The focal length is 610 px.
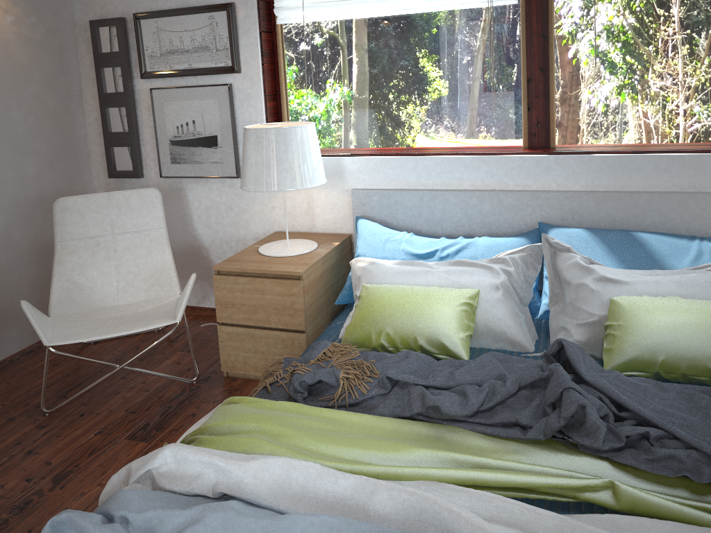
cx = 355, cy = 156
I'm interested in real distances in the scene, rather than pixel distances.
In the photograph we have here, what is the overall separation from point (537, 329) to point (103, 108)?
2.58 metres

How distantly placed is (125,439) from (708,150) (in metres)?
2.58

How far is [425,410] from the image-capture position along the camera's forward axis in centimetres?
165

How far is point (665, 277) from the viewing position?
2.12 meters

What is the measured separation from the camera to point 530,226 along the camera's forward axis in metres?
2.75

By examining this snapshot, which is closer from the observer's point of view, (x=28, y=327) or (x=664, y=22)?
(x=664, y=22)

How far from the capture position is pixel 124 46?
131 inches

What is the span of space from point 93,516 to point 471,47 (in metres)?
2.34

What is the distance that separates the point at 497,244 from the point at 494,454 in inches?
47.8

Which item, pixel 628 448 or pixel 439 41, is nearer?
pixel 628 448

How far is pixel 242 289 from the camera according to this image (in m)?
2.60

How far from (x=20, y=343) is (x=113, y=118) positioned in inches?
50.3

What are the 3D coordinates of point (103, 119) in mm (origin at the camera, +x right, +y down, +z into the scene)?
(-1440, -215, 3456)

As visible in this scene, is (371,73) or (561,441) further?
(371,73)

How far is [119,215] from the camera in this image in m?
3.03

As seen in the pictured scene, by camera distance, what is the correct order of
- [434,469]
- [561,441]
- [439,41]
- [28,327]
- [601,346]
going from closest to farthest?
[434,469] < [561,441] < [601,346] < [439,41] < [28,327]

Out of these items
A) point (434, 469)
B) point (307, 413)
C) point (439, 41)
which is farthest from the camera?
point (439, 41)

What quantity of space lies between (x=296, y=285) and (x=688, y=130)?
1.82 m

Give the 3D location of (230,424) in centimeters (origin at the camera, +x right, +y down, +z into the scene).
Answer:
(-33, 72, 162)

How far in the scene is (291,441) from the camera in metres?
1.54

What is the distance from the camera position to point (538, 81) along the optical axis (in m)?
2.81

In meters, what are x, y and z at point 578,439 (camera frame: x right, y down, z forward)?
(0.53, 0.67, 1.44)

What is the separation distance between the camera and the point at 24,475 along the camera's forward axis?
2.09 meters
